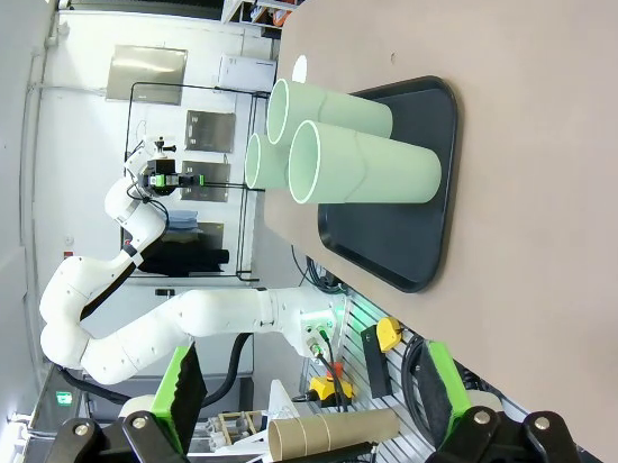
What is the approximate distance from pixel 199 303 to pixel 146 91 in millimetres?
3718

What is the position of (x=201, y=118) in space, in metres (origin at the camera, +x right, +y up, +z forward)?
(-1.128, 1.197, 4.103)

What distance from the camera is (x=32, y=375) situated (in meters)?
3.603

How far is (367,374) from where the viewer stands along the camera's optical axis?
818 millimetres

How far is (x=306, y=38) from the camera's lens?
0.878 m

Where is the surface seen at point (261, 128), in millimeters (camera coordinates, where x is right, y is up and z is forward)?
(-517, 1122, 4338)

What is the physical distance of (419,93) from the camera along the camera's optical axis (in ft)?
1.583

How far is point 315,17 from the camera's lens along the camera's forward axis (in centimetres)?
82.9

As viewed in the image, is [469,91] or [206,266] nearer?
[469,91]

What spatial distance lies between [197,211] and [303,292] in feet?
11.354

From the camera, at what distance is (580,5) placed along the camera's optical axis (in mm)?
259

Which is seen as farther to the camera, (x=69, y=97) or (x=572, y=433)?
(x=69, y=97)

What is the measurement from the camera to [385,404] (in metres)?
0.775

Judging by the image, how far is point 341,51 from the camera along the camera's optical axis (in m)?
0.704

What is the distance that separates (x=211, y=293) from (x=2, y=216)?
3284 millimetres

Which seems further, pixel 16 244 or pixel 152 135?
pixel 152 135

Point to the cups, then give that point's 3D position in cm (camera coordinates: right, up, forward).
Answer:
(369, 168), at (6.0, 6.4, 40.4)

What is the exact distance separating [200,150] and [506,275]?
13.536ft
